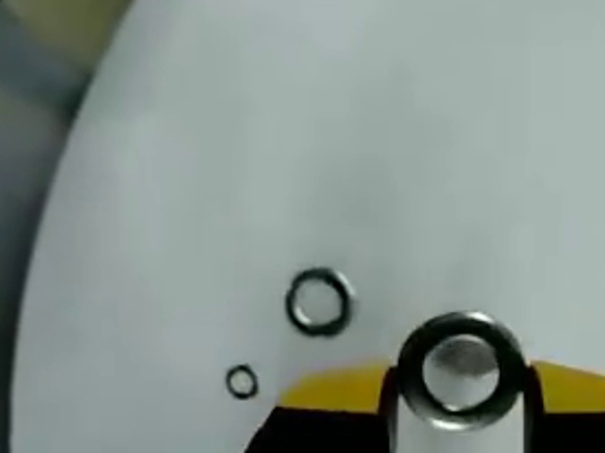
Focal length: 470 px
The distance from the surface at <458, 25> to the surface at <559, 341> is 18.9 cm.
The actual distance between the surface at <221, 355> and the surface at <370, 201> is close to 11.2 cm.
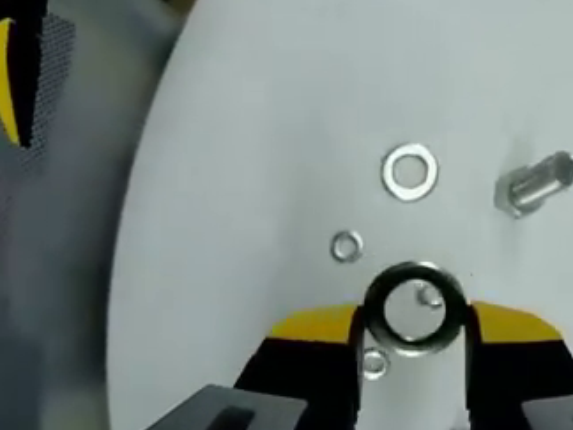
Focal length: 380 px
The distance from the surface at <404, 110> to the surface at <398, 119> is 0.7 cm.
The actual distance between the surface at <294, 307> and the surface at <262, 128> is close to 11.5 cm.
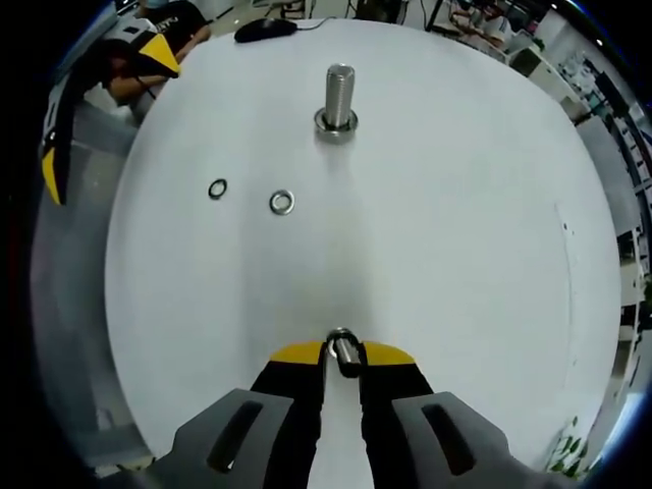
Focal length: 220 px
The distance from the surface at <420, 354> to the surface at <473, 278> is 7.3 cm.
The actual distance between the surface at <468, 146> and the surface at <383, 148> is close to 10.1 cm.
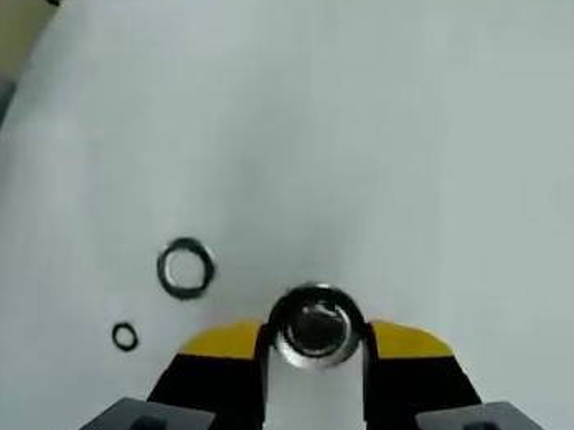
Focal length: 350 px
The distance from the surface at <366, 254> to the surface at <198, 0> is 20.9 cm.
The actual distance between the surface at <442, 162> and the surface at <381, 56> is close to 7.9 cm.
